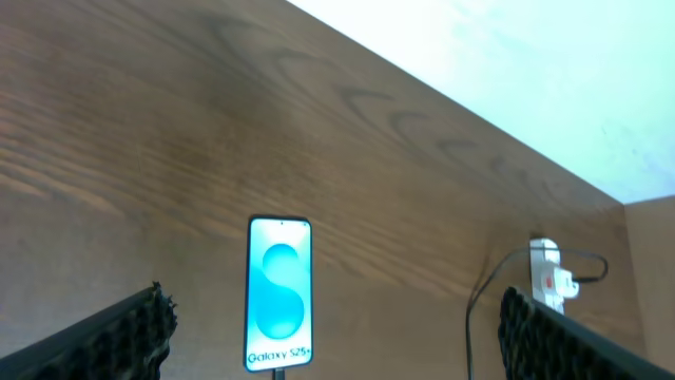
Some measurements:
The fingertips would come level with the phone @ (280, 311) after a forward move of 203 mm.
Compared with the jaws, the phone @ (280, 311) is off to the left.
In the eye-in-hand camera, the up/down gap between the gripper's aim and the phone @ (280, 311) is 208 mm down.
